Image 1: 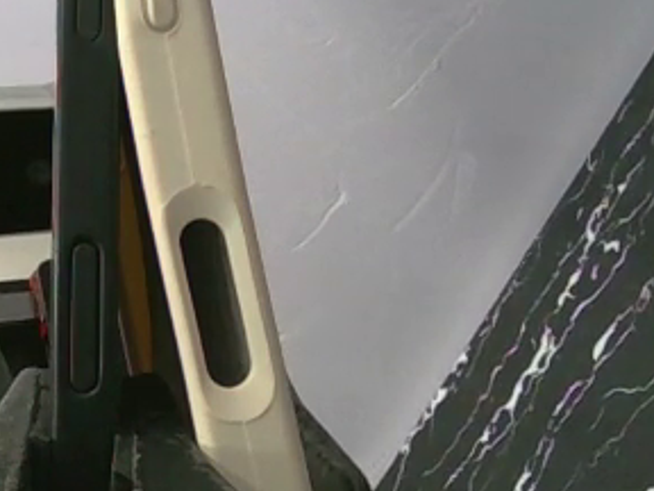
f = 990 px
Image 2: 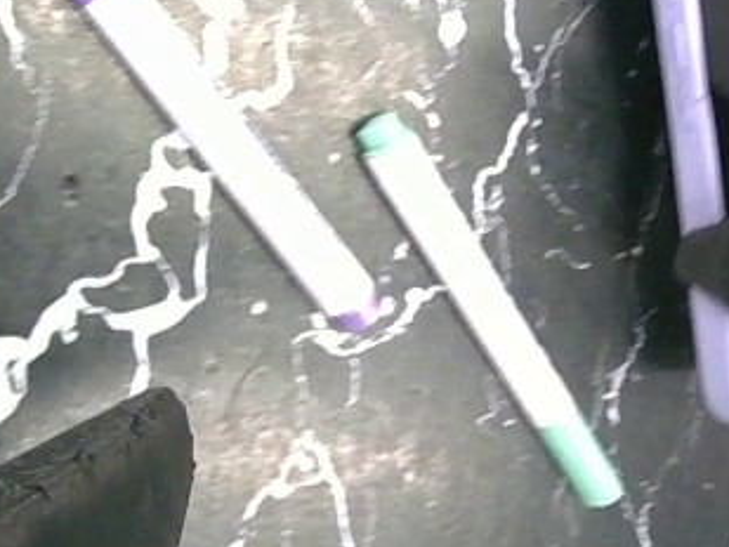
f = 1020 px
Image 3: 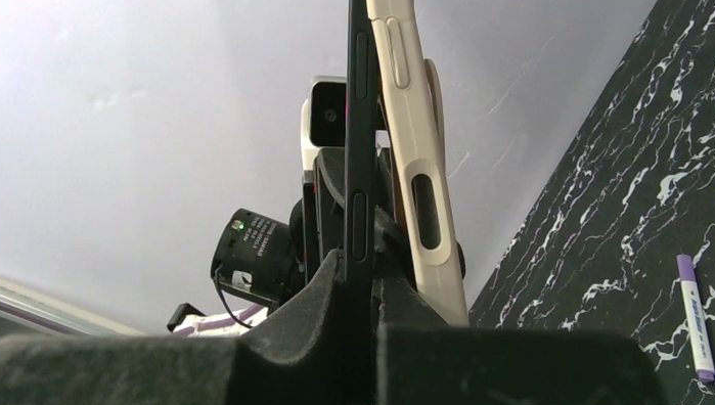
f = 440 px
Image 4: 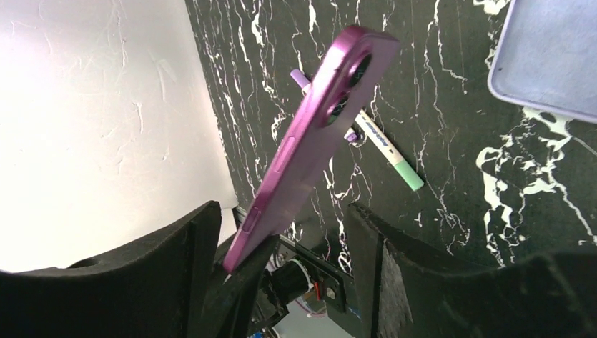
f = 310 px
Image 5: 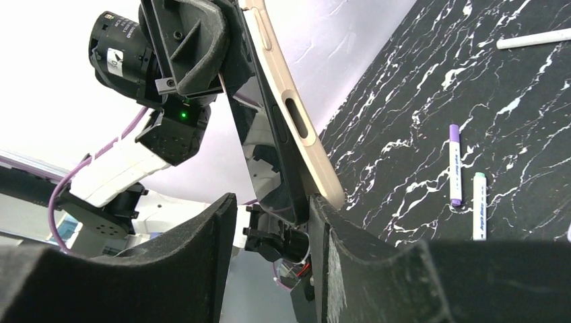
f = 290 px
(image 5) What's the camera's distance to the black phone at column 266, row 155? Roughly 0.15 m
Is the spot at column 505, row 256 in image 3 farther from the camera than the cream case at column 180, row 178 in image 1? Yes
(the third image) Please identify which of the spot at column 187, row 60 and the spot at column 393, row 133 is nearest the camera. The spot at column 393, row 133
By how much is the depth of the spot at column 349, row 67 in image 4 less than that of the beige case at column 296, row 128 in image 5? 0.02 m
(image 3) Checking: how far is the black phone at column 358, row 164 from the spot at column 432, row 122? Roughly 0.02 m
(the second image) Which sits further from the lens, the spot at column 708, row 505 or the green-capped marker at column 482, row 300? The spot at column 708, row 505
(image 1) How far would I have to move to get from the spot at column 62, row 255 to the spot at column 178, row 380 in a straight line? Roughly 0.02 m
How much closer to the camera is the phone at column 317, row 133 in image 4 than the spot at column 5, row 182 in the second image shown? 0.09 m
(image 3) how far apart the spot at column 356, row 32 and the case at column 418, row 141 Roughly 0.03 m
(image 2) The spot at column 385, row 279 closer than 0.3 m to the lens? Yes
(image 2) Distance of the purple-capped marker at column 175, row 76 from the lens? Roughly 0.22 m
